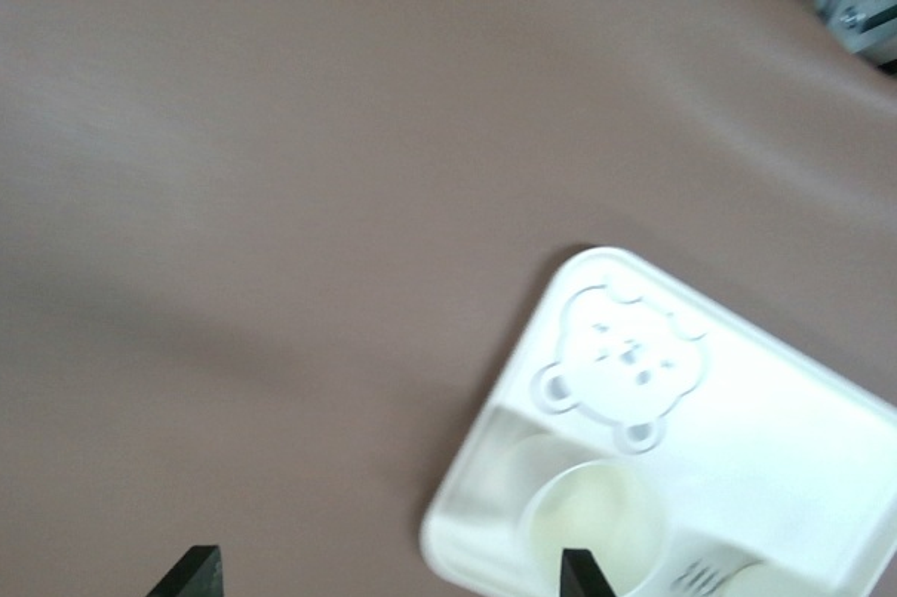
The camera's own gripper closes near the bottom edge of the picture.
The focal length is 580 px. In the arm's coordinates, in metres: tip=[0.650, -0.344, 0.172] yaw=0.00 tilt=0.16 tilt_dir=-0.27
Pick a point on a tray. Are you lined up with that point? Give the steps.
Tray: pixel (749, 430)
Going straight down, the gripper lands at: (364, 430)
Offset right in the image ≈ 0.249 m
Offset up in the image ≈ -0.014 m
Image right, in the arm's axes = (cos(yaw), sin(yaw)) = (cos(0.00), sin(0.00)) = (1.000, 0.000)
Image up, in the arm's axes = (-sin(yaw), cos(yaw)) = (0.000, 1.000)
Move = offset right × image right + offset up × image up = 0.249 × (1.000, 0.000) + (-0.014) × (0.000, 1.000) = (0.249, -0.014) m
New position = tip + move = (0.650, -0.344) + (0.249, -0.014) = (0.899, -0.358) m
Distance to move = √(0.249² + (-0.014)²) = 0.249 m
Lined up (within 0.02 m)? 0.249 ≥ 0.02, so no
